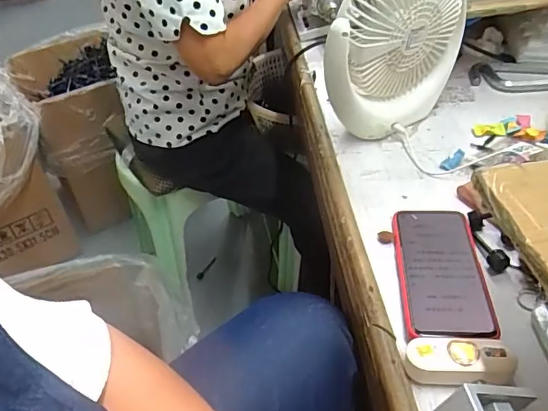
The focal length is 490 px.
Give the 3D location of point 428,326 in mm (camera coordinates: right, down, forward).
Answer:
(132, 104, 412)

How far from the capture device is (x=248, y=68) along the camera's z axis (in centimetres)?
96.4

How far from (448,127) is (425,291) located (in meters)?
0.295

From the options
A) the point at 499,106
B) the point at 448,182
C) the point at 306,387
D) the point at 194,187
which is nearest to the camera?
the point at 306,387

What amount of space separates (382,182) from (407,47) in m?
0.160

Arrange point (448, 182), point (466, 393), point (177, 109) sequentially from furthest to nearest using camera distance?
point (177, 109) > point (448, 182) > point (466, 393)

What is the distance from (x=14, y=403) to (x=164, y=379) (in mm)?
116

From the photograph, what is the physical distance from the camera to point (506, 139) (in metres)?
0.608

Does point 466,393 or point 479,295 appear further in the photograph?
point 479,295

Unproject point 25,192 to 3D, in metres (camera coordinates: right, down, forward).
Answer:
(-0.636, -0.032, 1.308)

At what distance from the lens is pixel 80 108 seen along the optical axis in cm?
130.9

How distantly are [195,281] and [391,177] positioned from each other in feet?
3.089

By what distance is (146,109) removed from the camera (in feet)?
3.010

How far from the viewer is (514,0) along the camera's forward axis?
25.82 inches

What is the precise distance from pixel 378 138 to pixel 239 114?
1.347ft

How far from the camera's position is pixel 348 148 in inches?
25.02

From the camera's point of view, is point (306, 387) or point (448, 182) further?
point (448, 182)

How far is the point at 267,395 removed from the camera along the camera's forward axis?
1.358 feet

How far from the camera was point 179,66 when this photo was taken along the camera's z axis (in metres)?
0.868

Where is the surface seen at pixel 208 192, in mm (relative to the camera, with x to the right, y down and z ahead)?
(-131, -27, 1007)

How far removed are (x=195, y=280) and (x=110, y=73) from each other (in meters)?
0.649

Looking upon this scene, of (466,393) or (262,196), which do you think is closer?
(466,393)

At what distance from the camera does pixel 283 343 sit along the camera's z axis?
0.439 m
